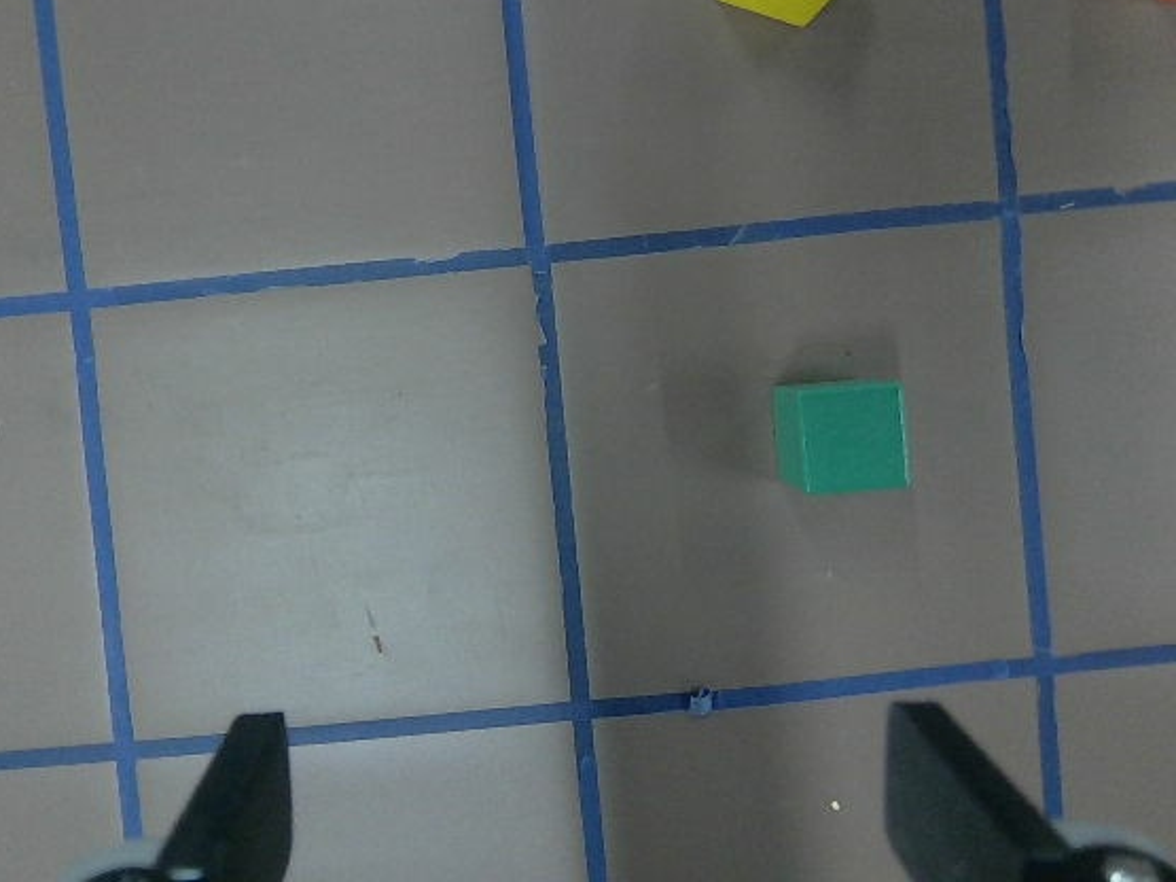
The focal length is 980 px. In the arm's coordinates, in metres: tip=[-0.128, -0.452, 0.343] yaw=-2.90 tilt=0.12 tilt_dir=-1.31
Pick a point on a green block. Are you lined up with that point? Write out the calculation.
Green block: pixel (840, 431)
Where the gripper would land: (536, 495)
Gap right in the image ≈ 0.140 m
Gap up in the image ≈ 0.032 m
Image right, in the arm's axes = (cos(yaw), sin(yaw)) = (cos(-2.90), sin(-2.90)) = (-0.971, -0.239)
Image up, in the arm's axes = (-sin(yaw), cos(yaw)) = (0.239, -0.971)
Move = gap right × image right + gap up × image up = 0.140 × (-0.971, -0.239) + 0.032 × (0.239, -0.971) = (-0.128, -0.065) m
Target = tip + move = (-0.128, -0.452) + (-0.128, -0.065) = (-0.256, -0.517) m
Length of the move = √((-0.128)² + (-0.065)²) = 0.144 m
Lined up (within 0.02 m)? 0.144 ≥ 0.02, so no
